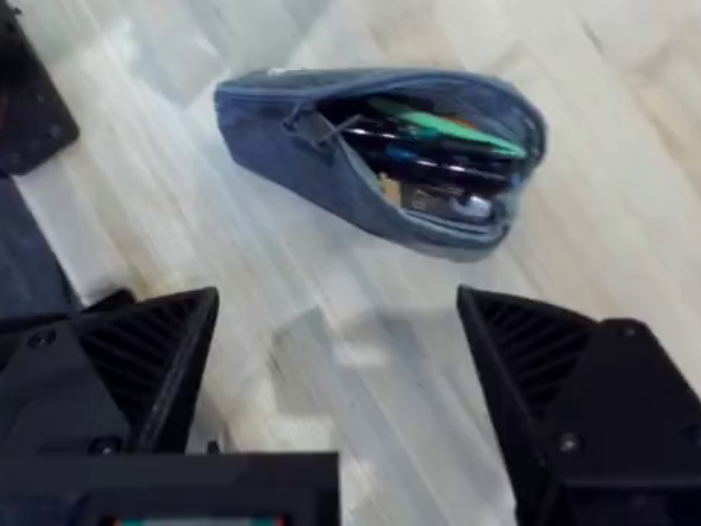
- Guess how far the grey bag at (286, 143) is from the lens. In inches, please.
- 14.4 in
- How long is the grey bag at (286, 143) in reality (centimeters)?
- 22.0 cm
